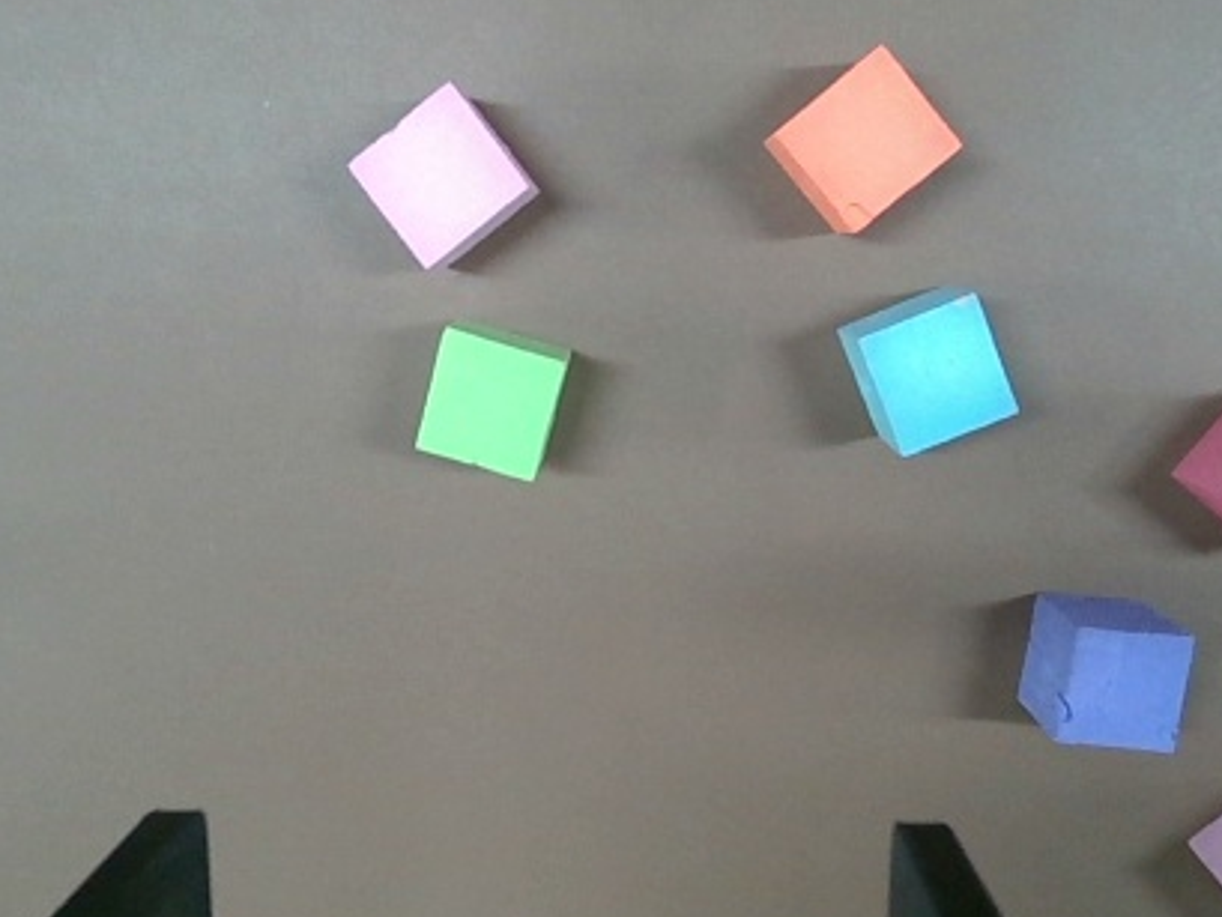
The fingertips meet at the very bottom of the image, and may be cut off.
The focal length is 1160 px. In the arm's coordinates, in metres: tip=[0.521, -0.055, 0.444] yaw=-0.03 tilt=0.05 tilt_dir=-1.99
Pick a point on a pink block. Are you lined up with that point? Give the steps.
Pink block: at (446, 183)
Spot straight below the gripper: (622, 445)
Error right in the image ≈ -0.078 m
Error up in the image ≈ 0.133 m
Image right, in the arm's axes = (cos(yaw), sin(yaw)) = (cos(-0.03), sin(-0.03)) = (1.000, -0.030)
Image up, in the arm's axes = (-sin(yaw), cos(yaw)) = (0.030, 1.000)
Move = error right × image right + error up × image up = -0.078 × (1.000, -0.030) + 0.133 × (0.030, 1.000) = (-0.074, 0.135) m
New position = tip + move = (0.521, -0.055) + (-0.074, 0.135) = (0.447, 0.080) m
Length of the move = √((-0.074)² + 0.135²) = 0.154 m
Lined up (within 0.02 m)? 0.154 ≥ 0.02, so no
